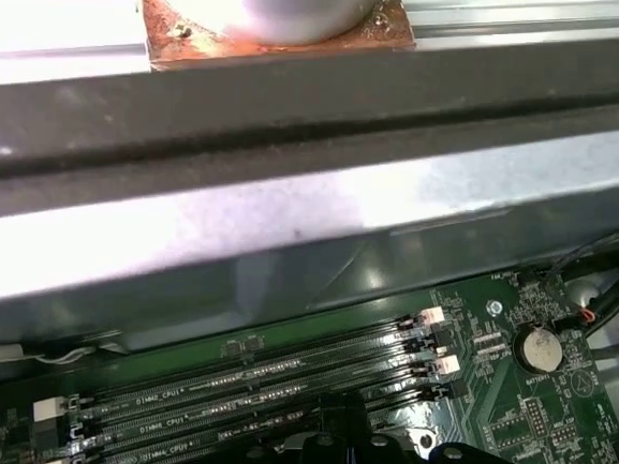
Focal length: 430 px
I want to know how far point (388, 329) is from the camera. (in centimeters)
18.5 cm
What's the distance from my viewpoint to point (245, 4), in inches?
8.8 in
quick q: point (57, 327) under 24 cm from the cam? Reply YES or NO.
YES
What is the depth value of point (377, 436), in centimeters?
11.4 cm
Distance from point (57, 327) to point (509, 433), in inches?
7.2 in
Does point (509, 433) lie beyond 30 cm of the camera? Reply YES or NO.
NO
